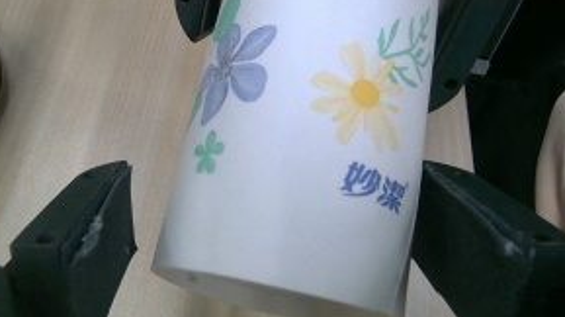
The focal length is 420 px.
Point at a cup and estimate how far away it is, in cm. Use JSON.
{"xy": [290, 220], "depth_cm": 7.3}
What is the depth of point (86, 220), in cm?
7.4
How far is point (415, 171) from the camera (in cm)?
7.4
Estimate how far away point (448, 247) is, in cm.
7.7
